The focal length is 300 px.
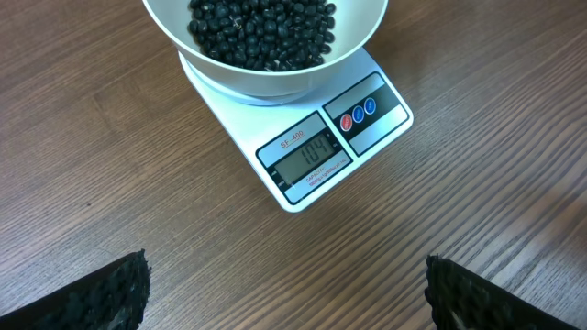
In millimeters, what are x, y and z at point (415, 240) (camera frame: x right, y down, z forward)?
(109, 67, 268)

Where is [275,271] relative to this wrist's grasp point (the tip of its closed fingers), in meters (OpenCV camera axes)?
(-0.015, 0.054, 0.152)

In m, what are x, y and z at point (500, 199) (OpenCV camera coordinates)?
(0.200, 0.032, 0.287)

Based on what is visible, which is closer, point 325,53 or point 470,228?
point 325,53

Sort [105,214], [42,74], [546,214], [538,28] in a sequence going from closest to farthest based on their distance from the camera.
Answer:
[105,214] → [42,74] → [546,214] → [538,28]

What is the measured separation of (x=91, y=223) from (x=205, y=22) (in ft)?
0.615

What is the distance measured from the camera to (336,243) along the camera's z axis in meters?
0.259

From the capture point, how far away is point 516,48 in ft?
1.097

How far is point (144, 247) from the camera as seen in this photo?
241mm

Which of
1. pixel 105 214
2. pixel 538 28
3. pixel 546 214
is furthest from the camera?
pixel 538 28

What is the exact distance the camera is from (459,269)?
8.3 centimetres

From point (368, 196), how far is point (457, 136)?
115 mm

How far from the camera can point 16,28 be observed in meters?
0.274

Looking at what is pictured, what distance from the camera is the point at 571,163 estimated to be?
0.306 m

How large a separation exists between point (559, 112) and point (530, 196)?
0.108 metres

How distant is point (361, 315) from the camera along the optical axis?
0.811 ft

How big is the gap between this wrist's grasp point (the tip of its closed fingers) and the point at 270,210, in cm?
16.6

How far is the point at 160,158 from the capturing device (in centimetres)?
26.0

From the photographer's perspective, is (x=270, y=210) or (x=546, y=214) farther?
(x=546, y=214)

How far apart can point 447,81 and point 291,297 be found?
26.6 cm

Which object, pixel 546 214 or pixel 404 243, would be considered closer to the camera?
pixel 404 243

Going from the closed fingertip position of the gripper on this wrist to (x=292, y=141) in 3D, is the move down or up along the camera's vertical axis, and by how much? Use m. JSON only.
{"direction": "up", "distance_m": 0.054}

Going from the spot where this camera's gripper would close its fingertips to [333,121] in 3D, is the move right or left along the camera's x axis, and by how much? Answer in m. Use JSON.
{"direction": "right", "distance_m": 0.035}

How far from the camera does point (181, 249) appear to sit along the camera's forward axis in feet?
0.799

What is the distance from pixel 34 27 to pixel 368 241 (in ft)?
1.201

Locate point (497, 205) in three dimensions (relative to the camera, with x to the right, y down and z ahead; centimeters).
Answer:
(19.6, 3.8, 28.5)

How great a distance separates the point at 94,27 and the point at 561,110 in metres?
0.490
